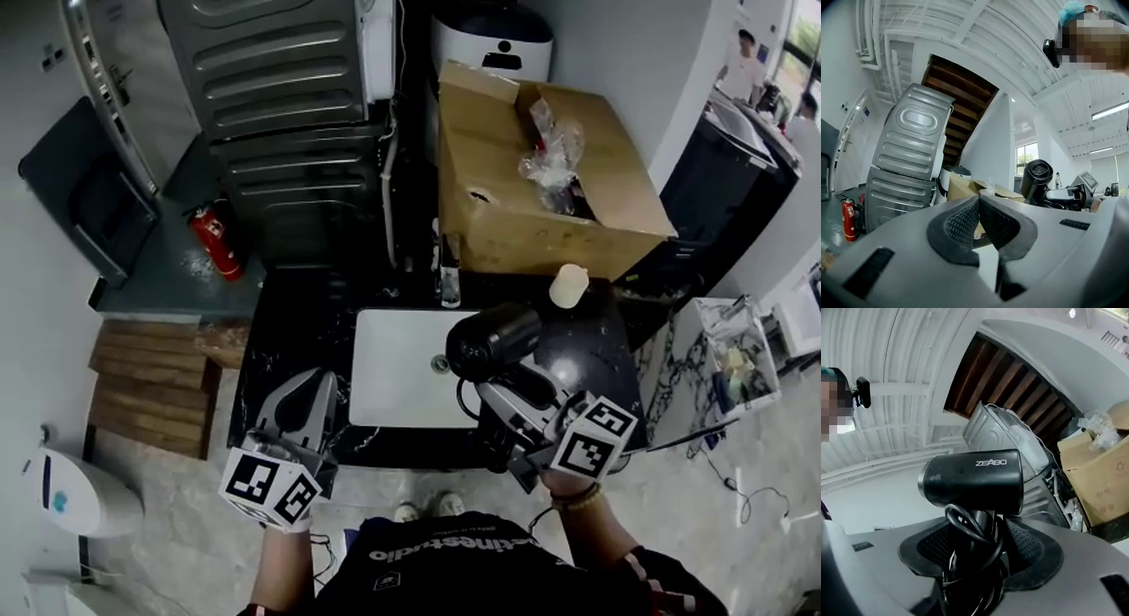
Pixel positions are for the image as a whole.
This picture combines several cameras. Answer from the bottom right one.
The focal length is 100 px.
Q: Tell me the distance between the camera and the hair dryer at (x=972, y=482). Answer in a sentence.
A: The camera sees the hair dryer at (x=972, y=482) at a depth of 10cm.
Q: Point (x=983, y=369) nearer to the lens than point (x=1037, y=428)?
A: Yes.
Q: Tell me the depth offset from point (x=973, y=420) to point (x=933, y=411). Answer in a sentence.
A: Point (x=933, y=411) sits deeper in the scene than point (x=973, y=420), by 44cm.
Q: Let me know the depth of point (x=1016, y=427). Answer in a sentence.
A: Point (x=1016, y=427) has a depth from the camera of 86cm.
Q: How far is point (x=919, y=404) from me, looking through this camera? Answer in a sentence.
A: In this image, the depth of point (x=919, y=404) is roughly 149cm.
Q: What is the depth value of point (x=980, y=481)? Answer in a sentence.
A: The camera is separated from point (x=980, y=481) by 9cm.
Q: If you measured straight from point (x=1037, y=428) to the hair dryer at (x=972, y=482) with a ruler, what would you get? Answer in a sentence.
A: From point (x=1037, y=428) to the hair dryer at (x=972, y=482) it is 235cm.
